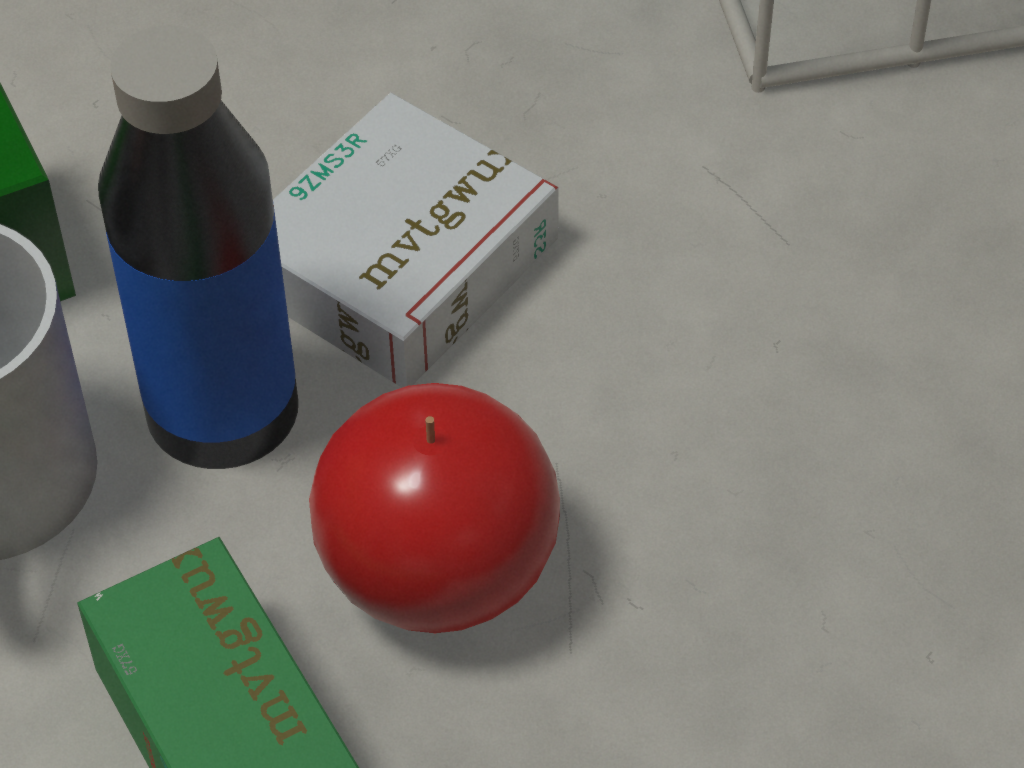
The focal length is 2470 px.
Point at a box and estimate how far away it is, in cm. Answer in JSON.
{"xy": [407, 237], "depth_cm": 83.0}
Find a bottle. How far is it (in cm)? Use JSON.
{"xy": [196, 256], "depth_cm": 72.3}
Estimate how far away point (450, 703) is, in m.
0.754
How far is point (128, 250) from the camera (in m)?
0.728
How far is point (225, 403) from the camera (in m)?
0.780
